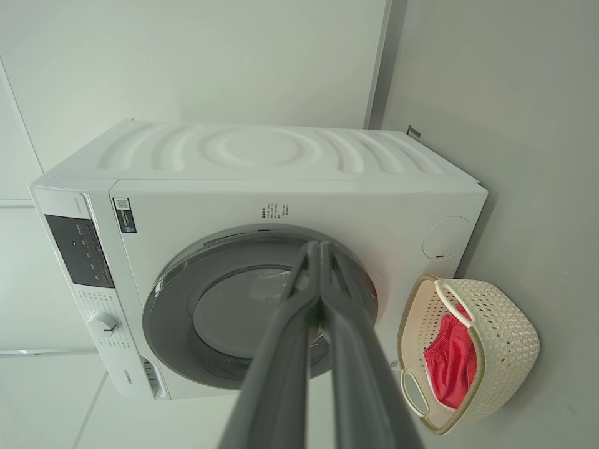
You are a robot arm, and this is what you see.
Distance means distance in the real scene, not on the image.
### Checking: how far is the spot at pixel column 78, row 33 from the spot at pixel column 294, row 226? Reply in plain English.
Close to 0.816 metres.

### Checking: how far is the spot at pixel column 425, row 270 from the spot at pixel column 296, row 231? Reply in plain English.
Close to 0.282 metres.

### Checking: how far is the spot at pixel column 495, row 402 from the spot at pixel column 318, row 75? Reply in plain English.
Close to 0.909 metres.

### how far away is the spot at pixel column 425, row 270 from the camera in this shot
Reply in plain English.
Close to 0.598 metres.

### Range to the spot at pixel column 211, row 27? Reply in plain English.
Roughly 0.842 metres.

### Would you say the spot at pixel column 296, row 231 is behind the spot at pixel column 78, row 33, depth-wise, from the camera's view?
No

